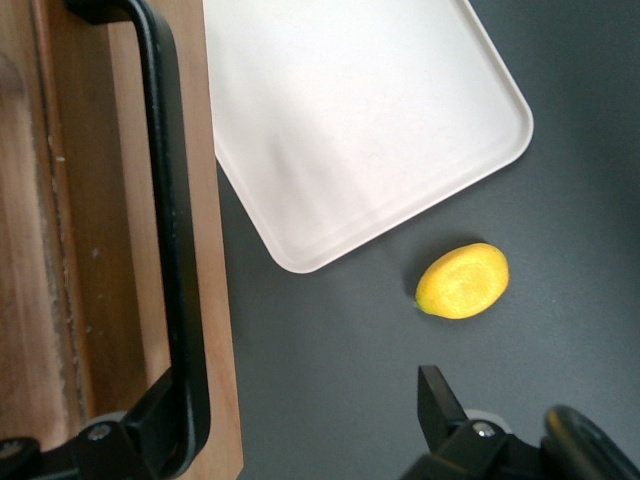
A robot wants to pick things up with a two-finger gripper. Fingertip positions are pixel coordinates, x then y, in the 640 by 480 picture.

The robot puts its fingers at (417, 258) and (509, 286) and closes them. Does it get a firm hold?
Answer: Yes

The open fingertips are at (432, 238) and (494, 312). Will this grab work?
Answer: Yes

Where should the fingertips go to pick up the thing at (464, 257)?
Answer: [[434, 236], [484, 318]]

